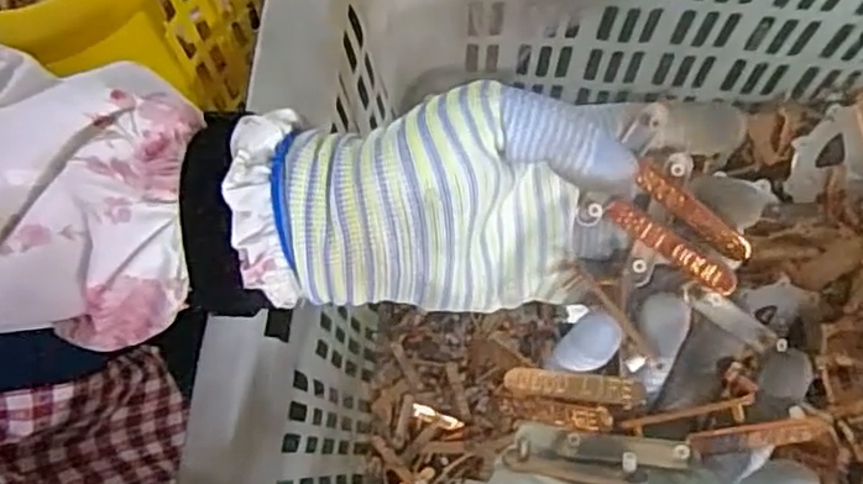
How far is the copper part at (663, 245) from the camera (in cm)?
31.5
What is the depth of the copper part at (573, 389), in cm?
32.1
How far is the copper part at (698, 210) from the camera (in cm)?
31.4
